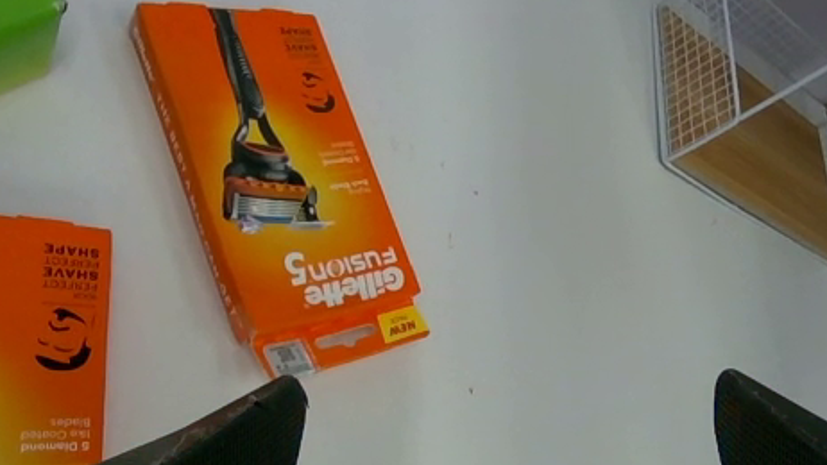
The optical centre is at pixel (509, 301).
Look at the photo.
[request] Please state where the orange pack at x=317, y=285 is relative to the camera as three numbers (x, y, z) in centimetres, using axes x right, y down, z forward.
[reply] (-9.7, -0.8, 35.4)
